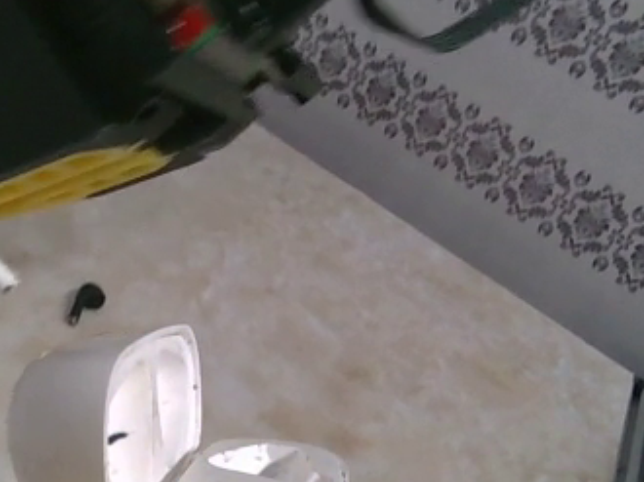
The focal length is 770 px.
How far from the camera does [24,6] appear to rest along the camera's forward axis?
0.552 feet

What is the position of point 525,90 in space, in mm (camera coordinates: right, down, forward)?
(184, -135, 750)

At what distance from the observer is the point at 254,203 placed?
630mm

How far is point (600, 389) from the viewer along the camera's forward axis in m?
0.635

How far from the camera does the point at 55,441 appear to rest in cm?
7.4

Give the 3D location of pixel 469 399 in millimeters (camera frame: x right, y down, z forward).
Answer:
(100, 108, 528)

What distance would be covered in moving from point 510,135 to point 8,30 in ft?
2.120

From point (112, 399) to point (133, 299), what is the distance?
14.96 inches

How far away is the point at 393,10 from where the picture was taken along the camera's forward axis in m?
0.783

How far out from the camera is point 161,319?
17.41 inches

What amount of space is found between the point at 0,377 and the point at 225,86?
233mm

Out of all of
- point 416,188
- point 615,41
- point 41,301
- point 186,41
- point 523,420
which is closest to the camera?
point 186,41

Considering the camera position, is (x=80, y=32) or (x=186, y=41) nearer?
(x=186, y=41)

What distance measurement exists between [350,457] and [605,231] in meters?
0.430

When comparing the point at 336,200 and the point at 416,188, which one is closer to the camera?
the point at 336,200

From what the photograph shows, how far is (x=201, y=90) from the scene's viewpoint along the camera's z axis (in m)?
0.171

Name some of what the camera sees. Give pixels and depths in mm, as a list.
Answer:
- black earbud (82,299): 410 mm

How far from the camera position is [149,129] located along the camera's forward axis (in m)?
0.182
